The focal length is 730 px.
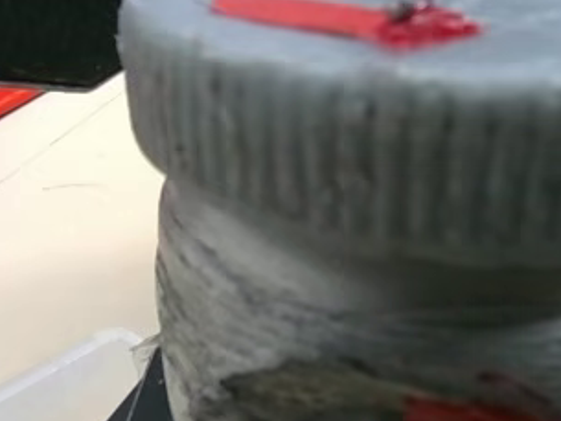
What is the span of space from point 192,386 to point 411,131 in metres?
0.028

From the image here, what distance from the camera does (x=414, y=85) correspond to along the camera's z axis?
4.4 centimetres

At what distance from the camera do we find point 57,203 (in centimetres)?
41.2

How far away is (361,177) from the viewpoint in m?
0.047

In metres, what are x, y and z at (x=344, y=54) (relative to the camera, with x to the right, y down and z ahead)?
(0.004, -0.010, 0.047)

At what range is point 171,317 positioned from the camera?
2.35 inches

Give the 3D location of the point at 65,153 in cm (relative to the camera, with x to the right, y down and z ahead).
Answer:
(-13.4, -3.5, 46.6)

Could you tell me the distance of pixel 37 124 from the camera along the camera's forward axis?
1.666 ft

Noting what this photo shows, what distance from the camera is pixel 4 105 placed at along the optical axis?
53.6 centimetres

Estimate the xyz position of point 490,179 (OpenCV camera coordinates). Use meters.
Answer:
(0.013, -0.002, 0.045)

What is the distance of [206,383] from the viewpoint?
0.057m

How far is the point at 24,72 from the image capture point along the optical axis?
0.074 metres

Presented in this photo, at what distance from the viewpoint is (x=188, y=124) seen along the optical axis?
0.174 feet
